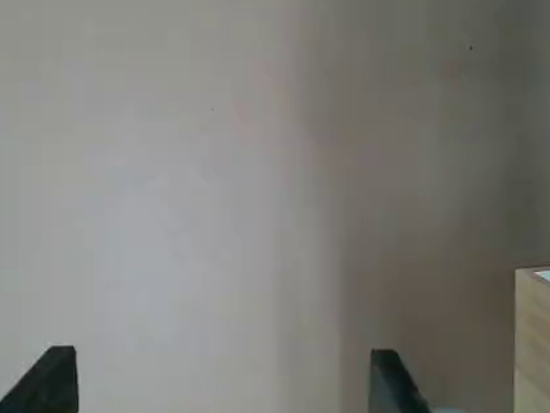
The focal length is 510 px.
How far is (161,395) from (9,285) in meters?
0.228

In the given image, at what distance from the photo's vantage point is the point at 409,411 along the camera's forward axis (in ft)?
0.357

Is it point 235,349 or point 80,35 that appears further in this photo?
point 235,349

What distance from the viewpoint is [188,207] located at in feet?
1.934

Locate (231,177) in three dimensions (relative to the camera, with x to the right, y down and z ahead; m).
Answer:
(-0.050, -0.034, 0.585)

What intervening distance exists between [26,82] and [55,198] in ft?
0.441

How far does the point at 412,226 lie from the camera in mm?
606

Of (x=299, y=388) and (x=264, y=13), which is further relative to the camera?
(x=299, y=388)

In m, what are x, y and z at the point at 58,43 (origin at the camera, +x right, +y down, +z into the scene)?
(-0.242, -0.182, 0.549)

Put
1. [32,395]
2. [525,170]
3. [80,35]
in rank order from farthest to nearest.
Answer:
1. [525,170]
2. [80,35]
3. [32,395]

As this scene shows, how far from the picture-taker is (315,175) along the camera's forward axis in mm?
590

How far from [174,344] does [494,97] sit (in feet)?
1.561

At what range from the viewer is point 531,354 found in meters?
0.603

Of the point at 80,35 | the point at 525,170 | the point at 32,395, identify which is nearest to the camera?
the point at 32,395

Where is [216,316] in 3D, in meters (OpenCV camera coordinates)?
(-0.072, 0.133, 0.615)

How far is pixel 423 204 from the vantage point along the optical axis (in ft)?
1.974

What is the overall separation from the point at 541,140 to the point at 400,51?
0.642ft

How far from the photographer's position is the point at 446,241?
2.005ft

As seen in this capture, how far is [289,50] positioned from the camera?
22.16 inches

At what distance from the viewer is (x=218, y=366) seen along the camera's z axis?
2.057 feet

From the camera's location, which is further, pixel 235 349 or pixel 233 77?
pixel 235 349

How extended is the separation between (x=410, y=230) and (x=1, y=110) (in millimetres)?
493

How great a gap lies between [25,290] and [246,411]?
309 mm
